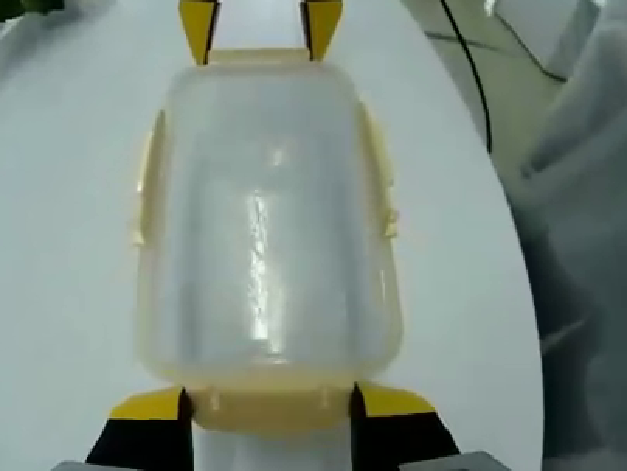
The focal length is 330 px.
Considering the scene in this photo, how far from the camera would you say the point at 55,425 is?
146mm

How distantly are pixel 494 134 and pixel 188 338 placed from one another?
172.1cm

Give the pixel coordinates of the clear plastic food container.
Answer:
(264, 227)

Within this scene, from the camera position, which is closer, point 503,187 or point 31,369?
point 31,369

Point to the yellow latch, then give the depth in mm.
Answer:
[269,408], 111 mm

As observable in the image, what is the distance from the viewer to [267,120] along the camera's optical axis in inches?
9.45

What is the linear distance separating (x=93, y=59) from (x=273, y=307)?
0.376 metres

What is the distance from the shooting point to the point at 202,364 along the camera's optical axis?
0.569ft

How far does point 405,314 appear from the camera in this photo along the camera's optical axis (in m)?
0.206

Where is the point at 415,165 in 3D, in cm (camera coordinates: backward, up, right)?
(-25.7, 5.6, 8.4)

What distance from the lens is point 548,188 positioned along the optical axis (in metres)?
0.225

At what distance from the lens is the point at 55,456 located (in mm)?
136

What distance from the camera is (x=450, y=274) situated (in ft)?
0.724

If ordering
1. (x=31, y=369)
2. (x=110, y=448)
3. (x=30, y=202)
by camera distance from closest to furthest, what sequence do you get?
(x=110, y=448)
(x=31, y=369)
(x=30, y=202)

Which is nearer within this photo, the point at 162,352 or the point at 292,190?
the point at 162,352

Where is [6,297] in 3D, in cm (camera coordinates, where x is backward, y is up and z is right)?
(-17.7, -5.2, -24.6)

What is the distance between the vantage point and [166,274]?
0.191 m

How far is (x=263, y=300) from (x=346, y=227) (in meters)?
0.071

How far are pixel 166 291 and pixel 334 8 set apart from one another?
7.96 inches
